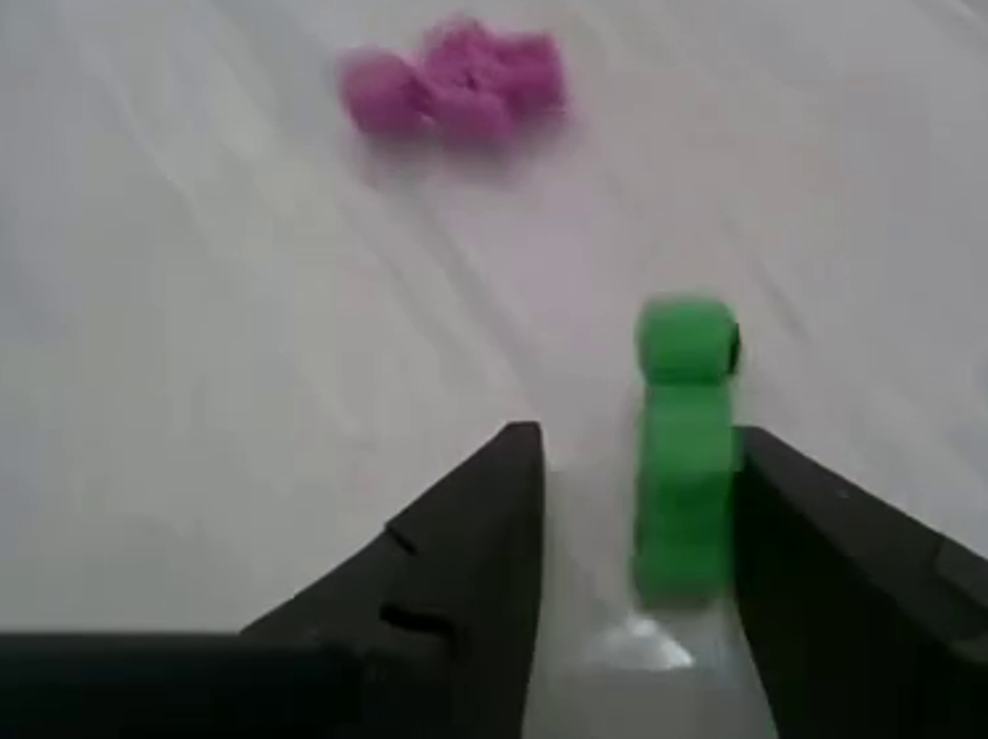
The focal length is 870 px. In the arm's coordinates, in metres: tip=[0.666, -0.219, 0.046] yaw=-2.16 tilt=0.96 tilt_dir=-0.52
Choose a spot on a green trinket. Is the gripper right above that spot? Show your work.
Green trinket: at (687, 443)
Spot straight below the gripper: (636, 465)
Error right in the image ~ 0.007 m
Error up in the image ~ 0.002 m
Image right, in the arm's axes = (cos(yaw), sin(yaw)) = (cos(-2.16), sin(-2.16)) = (-0.556, -0.831)
Image up, in the arm's axes = (-sin(yaw), cos(yaw)) = (0.831, -0.556)
Move = error right * image right + error up * image up = 0.007 * (-0.556, -0.831) + 0.002 * (0.831, -0.556) = (-0.002, -0.007) m
Goal = tip + move = (0.666, -0.219) + (-0.002, -0.007) = (0.664, -0.226) m
Length of the move = sqrt((-0.002)**2 + (-0.007)**2) = 0.007 m
Lined up (within 0.02 m)? 0.007 < 0.02, so yes
